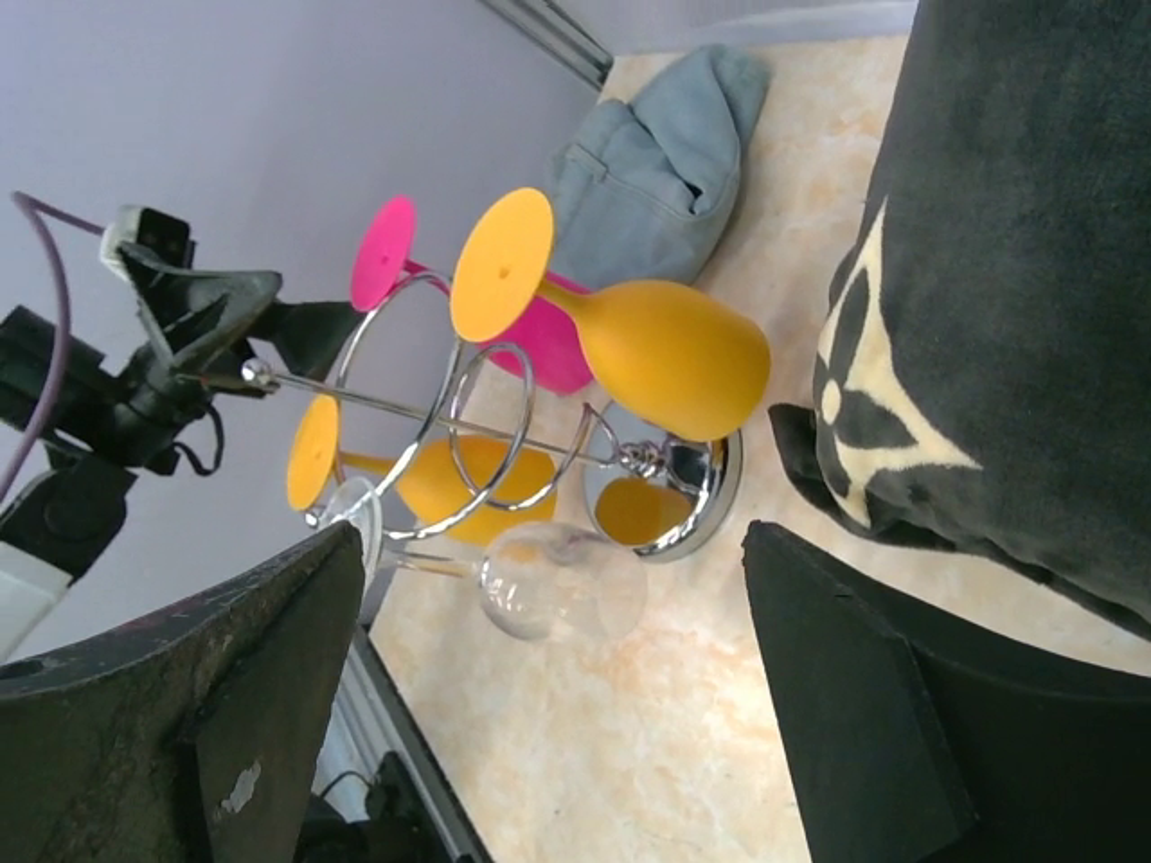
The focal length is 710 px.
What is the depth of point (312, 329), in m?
0.483
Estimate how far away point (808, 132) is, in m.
0.517
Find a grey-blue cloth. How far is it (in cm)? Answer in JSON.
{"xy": [641, 189], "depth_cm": 57.1}
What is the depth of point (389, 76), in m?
0.682
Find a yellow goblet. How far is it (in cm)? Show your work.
Location: (673, 355)
Opposite edges: (465, 246), (761, 394)
Apparent span = sqrt((761 - 465)**2 + (394 - 246)**2) = 331 px
Actual span ~ 18.1 cm
Distance from the camera = focal length * actual span / apparent span = 710 * 18.1 / 331 = 38.8 cm
